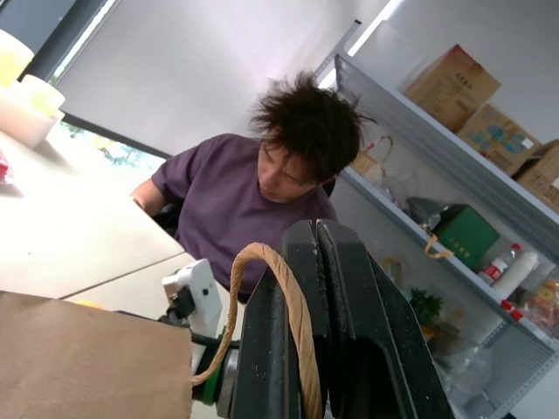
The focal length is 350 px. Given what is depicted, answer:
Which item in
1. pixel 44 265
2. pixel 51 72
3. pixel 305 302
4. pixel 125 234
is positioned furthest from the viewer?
pixel 51 72

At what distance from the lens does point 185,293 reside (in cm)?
33.9

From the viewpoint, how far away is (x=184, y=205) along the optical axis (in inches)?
37.12

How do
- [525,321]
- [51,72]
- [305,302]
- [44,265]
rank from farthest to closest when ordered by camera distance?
[525,321] → [51,72] → [44,265] → [305,302]

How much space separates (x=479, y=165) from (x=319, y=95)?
0.976m

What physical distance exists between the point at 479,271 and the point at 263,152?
1.152 meters

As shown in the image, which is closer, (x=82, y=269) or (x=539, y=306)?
(x=82, y=269)

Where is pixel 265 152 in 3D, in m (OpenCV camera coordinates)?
(-0.032, -0.127, 0.774)

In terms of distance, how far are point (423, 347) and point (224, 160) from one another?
90.1 cm

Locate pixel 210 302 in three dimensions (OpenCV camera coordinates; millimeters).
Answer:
(-77, 105, 380)

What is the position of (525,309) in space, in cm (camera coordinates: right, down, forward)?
(98.4, 40.6, 135.1)

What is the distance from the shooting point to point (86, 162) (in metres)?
0.660

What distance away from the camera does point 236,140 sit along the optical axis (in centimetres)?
94.2

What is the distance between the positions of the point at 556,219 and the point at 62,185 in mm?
1582

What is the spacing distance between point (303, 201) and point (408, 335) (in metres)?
0.818

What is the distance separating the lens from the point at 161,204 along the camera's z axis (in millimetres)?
953

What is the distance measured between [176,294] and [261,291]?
294 millimetres

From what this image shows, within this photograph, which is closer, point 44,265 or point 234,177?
point 44,265

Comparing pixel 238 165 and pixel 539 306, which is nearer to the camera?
pixel 238 165

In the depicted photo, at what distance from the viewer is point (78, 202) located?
52.7 cm

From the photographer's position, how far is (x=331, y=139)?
27.46 inches

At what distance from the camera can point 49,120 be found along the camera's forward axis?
552 millimetres

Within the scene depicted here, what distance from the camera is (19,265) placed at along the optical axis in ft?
1.135
